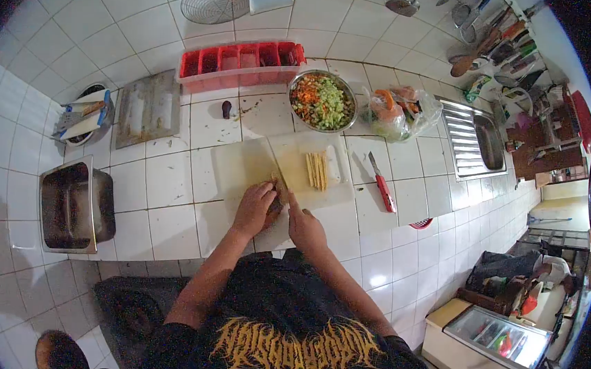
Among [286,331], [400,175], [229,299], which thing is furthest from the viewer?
[400,175]

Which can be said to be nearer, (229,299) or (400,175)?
(229,299)

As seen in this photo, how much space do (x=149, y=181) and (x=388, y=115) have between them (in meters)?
0.738

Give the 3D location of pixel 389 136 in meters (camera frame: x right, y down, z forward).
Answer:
(0.306, -0.158, 0.636)

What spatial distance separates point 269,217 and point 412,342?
2.066 metres

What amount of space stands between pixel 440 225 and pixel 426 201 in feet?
4.568

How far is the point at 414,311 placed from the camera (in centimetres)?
153.9

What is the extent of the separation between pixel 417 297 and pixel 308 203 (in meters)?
1.796

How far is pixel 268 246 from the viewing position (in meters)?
0.548

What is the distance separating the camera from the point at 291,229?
515 mm

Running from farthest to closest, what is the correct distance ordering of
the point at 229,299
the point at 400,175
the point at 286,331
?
the point at 400,175, the point at 229,299, the point at 286,331

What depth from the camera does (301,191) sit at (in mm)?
595

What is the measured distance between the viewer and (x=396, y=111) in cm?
57.7

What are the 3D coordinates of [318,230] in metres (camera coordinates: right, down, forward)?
(0.057, 0.110, 0.509)

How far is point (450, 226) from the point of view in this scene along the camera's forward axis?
1.711 m

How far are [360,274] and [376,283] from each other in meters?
0.189

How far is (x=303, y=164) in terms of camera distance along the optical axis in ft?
1.975

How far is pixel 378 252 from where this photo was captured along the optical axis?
1528 millimetres

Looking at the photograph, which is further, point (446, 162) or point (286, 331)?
point (446, 162)

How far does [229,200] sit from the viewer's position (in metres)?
0.553

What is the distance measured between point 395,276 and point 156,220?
5.865 ft

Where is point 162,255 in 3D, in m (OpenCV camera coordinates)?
(-0.374, 0.198, 0.494)
